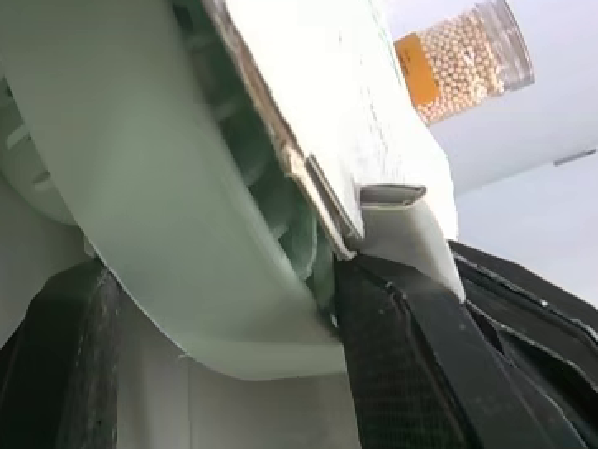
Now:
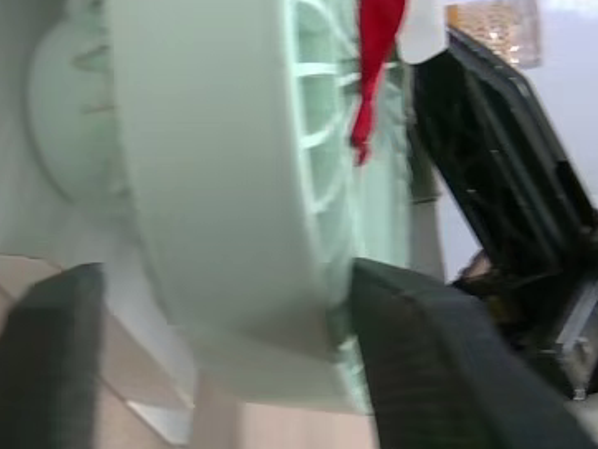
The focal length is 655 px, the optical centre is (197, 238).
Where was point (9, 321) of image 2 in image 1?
on the gripper
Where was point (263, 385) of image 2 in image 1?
moved
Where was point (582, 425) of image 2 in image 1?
on the gripper
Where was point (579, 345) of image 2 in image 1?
out of view
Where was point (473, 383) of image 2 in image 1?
on the gripper
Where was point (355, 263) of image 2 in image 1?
on the gripper
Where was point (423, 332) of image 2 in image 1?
on the gripper
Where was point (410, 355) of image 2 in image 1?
on the gripper
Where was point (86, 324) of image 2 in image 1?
on the gripper
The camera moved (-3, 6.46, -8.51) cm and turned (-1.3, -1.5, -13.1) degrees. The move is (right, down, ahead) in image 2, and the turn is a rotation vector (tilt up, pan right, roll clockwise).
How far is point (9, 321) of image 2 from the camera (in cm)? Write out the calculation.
Match in image 1: it moves with the camera, so can't triangulate
Depth by eye ≈ 8.0 cm
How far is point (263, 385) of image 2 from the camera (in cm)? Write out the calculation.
Match in image 1: it moved, so can't triangulate
Depth by eye ≈ 10.0 cm
